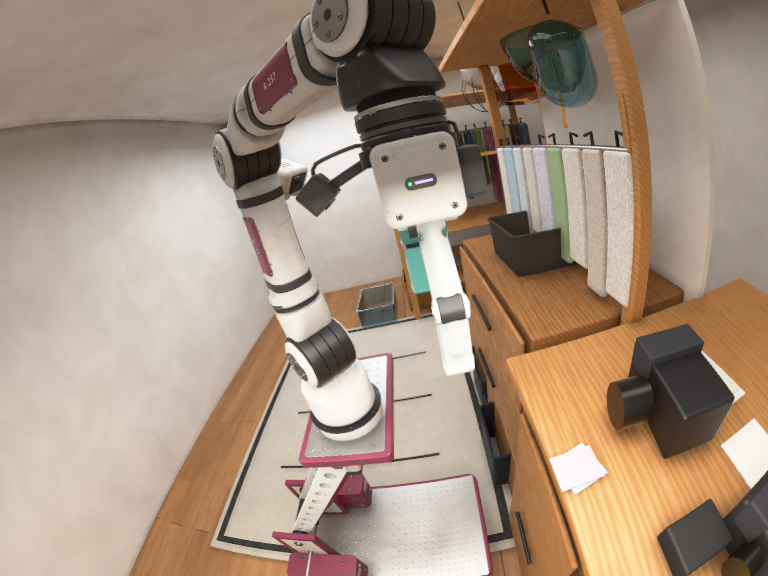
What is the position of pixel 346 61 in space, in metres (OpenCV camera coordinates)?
(-0.024, -0.147, 0.165)

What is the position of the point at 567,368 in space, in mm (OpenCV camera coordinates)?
(469, 206, 687)

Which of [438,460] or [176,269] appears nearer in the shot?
[438,460]

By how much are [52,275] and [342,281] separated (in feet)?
11.727

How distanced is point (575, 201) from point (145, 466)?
2.919 m

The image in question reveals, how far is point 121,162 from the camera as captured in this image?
180.1cm

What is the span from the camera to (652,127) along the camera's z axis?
0.712 meters

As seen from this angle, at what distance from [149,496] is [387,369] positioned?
2204 millimetres

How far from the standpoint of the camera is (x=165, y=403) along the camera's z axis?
1.946 metres

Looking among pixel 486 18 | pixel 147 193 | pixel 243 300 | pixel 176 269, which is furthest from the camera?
pixel 243 300

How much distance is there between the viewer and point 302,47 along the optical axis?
18.4 centimetres

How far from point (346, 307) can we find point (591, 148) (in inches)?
133.36

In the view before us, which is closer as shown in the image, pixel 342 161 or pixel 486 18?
pixel 486 18

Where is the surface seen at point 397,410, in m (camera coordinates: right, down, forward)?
(0.095, 0.860, 2.081)

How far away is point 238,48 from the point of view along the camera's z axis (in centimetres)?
163.3

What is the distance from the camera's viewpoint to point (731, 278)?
4.772 feet

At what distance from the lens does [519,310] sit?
38.92 inches

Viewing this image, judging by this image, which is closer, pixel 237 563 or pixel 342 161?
pixel 237 563

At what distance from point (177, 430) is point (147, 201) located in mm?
1964

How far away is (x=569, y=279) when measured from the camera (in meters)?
1.073

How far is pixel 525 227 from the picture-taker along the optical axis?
56.89 inches

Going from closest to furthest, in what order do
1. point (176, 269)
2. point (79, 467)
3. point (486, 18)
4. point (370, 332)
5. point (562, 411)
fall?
1. point (562, 411)
2. point (486, 18)
3. point (79, 467)
4. point (176, 269)
5. point (370, 332)

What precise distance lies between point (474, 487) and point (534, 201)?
1336mm
